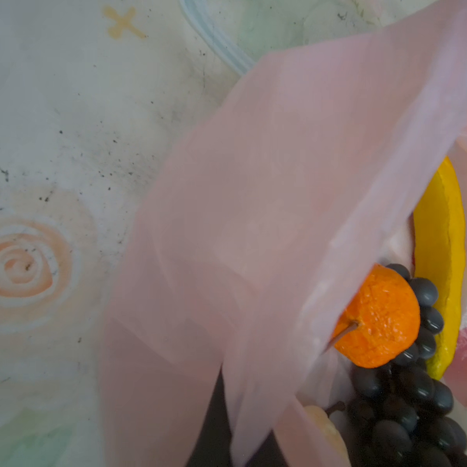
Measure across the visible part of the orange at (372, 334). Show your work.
Actual size ≈ 5.1 cm
Opposite edges: (354, 363), (407, 283)
Apparent size = √((407 − 354)² + (363 − 283)²) = 96 px
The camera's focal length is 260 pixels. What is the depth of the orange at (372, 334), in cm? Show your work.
Distance = focal length × actual size ÷ apparent size = 260 × 5.1 ÷ 96 = 13.8 cm
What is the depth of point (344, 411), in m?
0.164
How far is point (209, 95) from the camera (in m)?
0.167
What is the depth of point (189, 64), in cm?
16.5
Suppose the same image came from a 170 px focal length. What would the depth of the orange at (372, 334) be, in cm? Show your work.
Distance = focal length × actual size ÷ apparent size = 170 × 5.1 ÷ 96 = 9.0 cm
